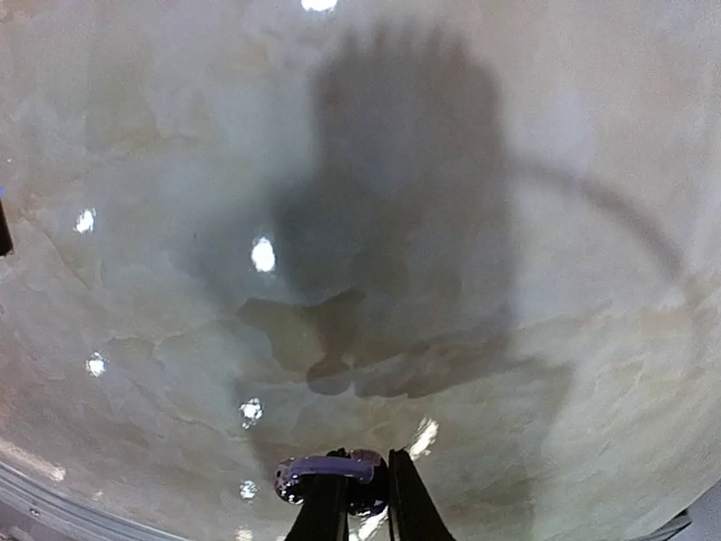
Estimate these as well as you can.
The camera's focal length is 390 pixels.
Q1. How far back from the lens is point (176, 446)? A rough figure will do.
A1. Its depth is about 13 cm.

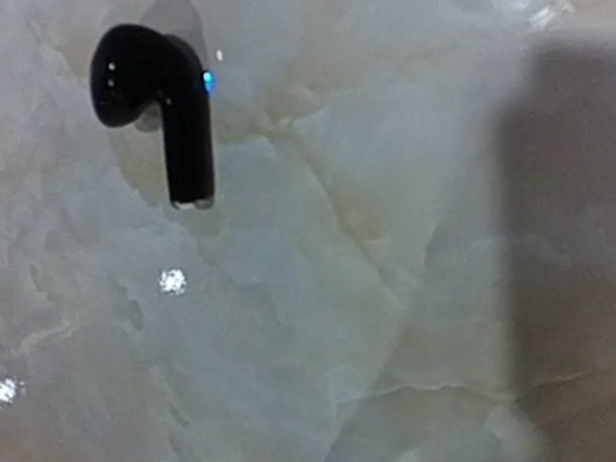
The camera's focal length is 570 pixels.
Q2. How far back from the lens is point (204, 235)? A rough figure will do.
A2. Its depth is about 10 cm.

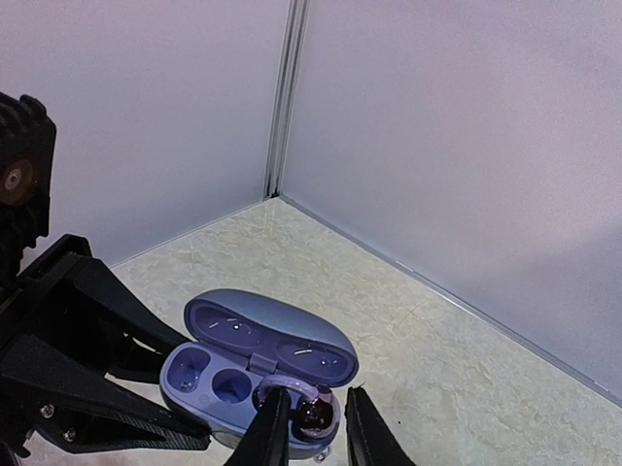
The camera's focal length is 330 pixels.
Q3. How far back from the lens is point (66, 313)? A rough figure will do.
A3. Its depth is about 11 cm.

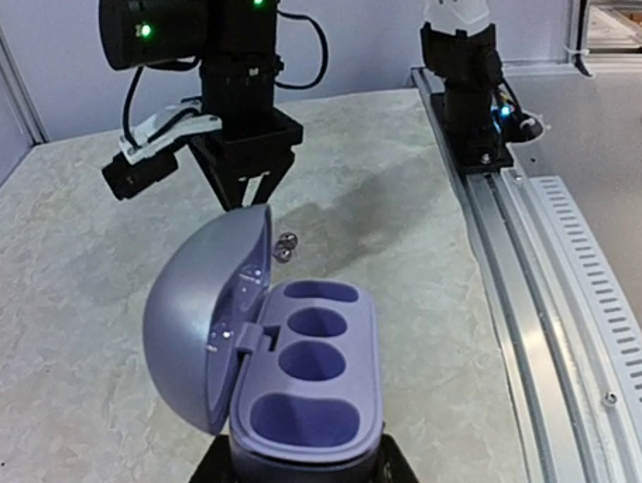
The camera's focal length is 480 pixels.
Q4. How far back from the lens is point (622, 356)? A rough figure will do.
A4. Its depth is about 33 cm.

